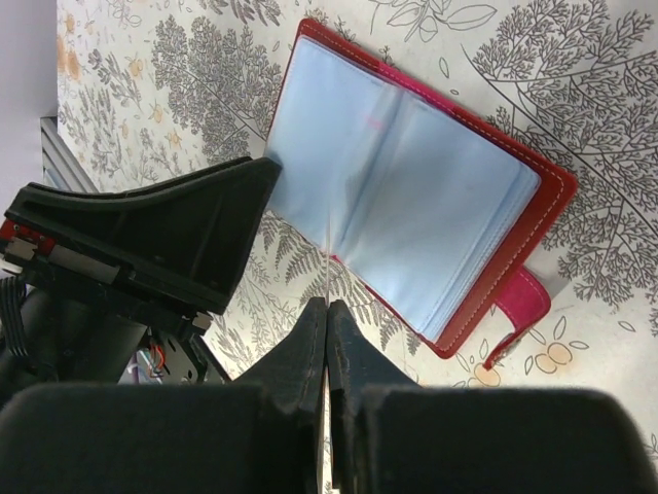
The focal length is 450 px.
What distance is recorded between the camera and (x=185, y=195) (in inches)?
8.73

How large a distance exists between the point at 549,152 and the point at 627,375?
0.089m

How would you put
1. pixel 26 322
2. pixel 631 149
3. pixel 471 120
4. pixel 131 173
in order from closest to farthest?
pixel 631 149 < pixel 471 120 < pixel 26 322 < pixel 131 173

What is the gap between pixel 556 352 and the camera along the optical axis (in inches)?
7.12

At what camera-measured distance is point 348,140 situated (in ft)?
0.707

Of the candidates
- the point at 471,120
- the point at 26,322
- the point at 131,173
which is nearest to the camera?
the point at 471,120

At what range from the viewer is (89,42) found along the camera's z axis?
1.359 ft

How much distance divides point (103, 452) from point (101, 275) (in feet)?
0.658

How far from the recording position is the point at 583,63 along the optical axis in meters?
0.152

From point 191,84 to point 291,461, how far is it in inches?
12.37

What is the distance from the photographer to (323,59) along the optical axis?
0.689ft

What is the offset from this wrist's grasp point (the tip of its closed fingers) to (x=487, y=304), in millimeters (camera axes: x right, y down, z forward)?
(70, 5, 45)

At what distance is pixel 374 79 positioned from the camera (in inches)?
7.76

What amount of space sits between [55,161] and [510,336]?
1.926 ft

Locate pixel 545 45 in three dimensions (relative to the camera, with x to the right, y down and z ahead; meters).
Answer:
(0.078, -0.072, 0.159)

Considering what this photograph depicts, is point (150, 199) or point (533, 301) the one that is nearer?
point (533, 301)

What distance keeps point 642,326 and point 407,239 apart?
0.096 m

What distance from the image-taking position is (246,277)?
326 mm

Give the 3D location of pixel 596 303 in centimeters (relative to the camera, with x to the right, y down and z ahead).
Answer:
(10.1, 2.1, 16.7)

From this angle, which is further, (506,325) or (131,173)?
(131,173)

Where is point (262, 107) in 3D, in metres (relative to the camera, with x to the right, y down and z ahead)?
(-0.040, -0.084, 0.270)

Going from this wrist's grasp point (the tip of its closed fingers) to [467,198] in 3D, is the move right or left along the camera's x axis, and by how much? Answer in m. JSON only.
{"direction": "right", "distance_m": 0.056}

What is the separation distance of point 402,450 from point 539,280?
0.170 meters

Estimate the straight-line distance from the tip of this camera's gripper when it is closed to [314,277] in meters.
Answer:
0.125

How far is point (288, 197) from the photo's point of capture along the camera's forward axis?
250 millimetres

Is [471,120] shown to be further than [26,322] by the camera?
No

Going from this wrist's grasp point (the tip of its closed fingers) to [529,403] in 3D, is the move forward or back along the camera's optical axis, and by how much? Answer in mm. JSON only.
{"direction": "back", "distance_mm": 117}
